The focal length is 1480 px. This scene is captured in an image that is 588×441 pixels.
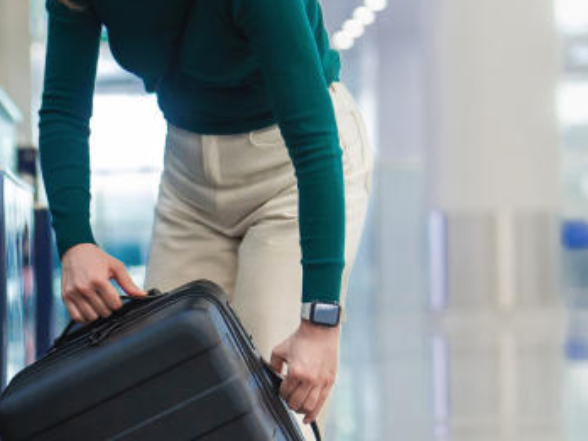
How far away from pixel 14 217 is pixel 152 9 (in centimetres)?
59

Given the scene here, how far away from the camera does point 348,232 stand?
2.48 m

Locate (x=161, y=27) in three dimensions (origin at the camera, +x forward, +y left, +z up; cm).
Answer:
(228, 20, 29)

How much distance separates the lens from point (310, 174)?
2.20 metres

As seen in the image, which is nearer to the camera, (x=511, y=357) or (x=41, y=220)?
(x=41, y=220)

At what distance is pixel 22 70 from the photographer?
554 centimetres

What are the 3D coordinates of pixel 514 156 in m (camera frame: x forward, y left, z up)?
(15.13, -2.16, 0.62)

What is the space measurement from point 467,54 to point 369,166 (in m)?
12.7

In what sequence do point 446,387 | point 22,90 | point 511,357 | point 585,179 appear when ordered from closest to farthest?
point 22,90 → point 446,387 → point 511,357 → point 585,179

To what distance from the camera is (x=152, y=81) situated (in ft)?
7.95

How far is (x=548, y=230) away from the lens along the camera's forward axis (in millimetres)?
15290

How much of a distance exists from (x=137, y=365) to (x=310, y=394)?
0.35 m

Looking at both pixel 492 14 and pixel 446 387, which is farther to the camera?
pixel 492 14

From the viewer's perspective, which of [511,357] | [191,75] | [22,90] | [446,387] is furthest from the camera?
[511,357]

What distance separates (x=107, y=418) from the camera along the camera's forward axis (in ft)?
6.32

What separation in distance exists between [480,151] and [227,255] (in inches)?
502

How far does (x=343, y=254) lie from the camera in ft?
7.34

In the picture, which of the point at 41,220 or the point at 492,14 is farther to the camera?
the point at 492,14

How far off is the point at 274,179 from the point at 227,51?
25 centimetres

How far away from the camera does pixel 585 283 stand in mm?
24811

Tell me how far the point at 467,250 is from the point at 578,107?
33.0 feet

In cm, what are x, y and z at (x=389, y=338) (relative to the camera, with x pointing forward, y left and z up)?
(1485, -93, -117)

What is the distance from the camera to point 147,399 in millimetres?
1928
